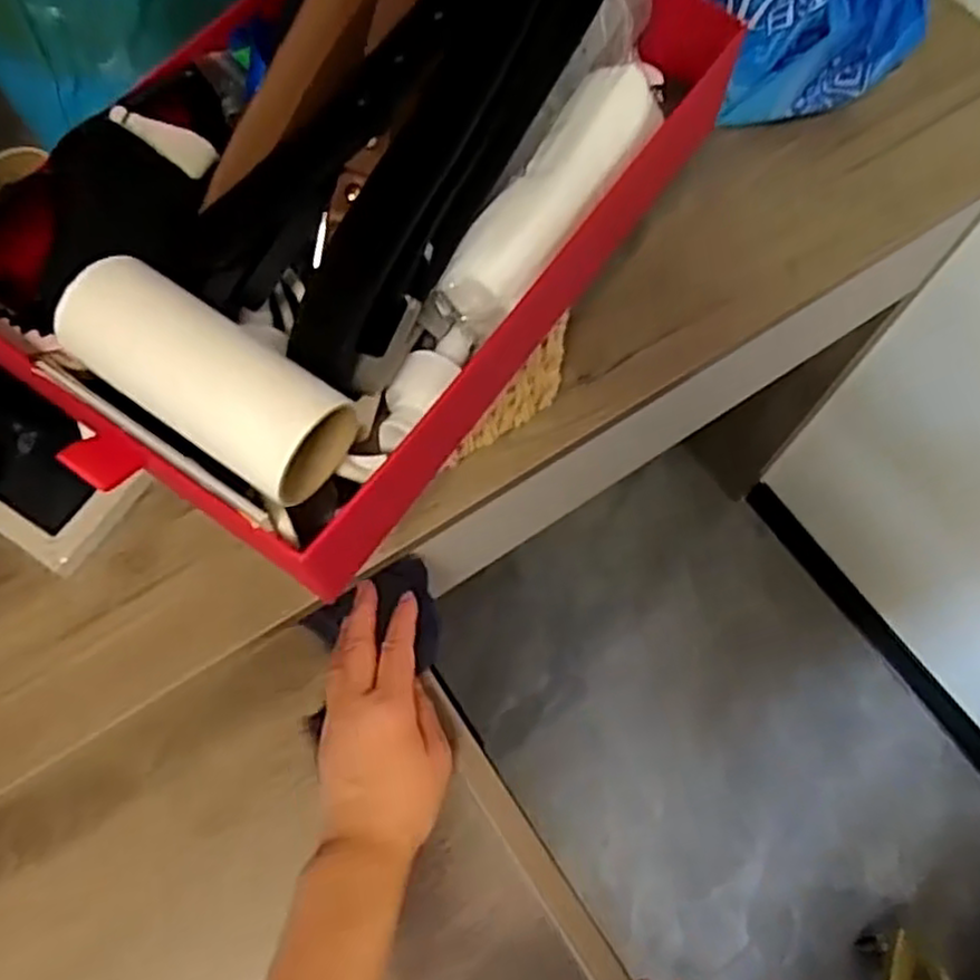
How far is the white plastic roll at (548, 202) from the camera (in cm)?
34.4
